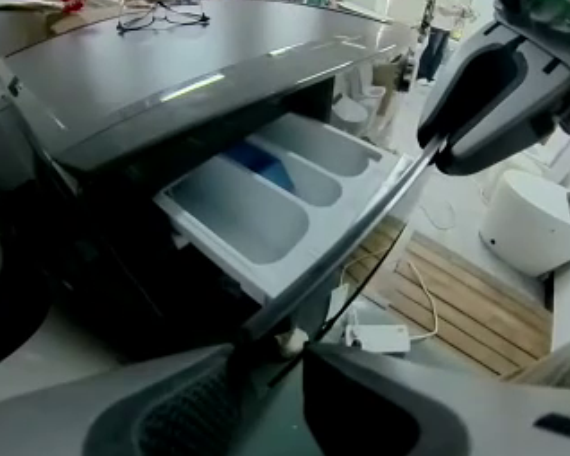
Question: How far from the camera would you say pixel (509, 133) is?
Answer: ~125 millimeters

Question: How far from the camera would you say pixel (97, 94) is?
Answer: ~161 millimeters

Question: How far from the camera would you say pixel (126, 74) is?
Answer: ~187 millimeters

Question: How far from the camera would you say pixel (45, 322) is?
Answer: ~280 millimeters

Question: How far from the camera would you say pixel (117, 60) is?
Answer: ~215 millimeters

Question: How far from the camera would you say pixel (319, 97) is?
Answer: ~228 millimeters

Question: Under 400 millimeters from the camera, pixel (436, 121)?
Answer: Yes

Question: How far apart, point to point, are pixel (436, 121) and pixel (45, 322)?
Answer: ~492 millimeters

